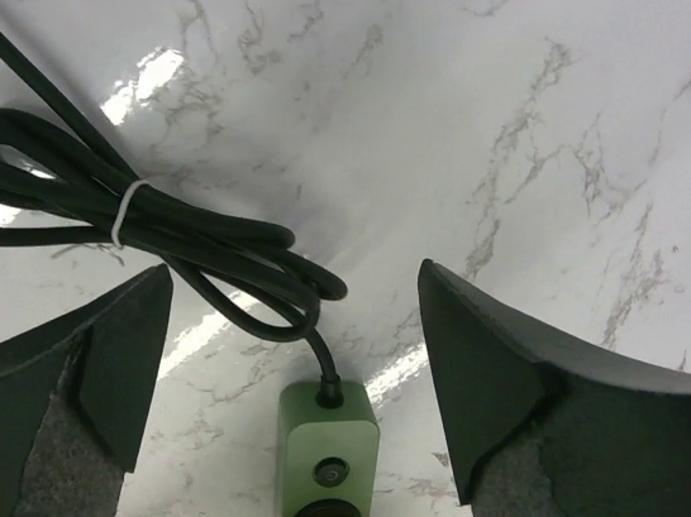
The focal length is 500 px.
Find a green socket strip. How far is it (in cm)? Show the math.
Location: (329, 446)
Edge pixels: (279, 448), (378, 451)
Apparent size = √((378 - 279)² + (451 - 448)²) = 99 px
Real size ≈ 4.8 cm
Depth = focal length × real size / apparent size = 500 × 4.8 / 99 = 24.2 cm
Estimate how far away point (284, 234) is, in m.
0.20
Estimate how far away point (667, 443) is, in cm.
5.2
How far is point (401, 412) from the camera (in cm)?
26.8
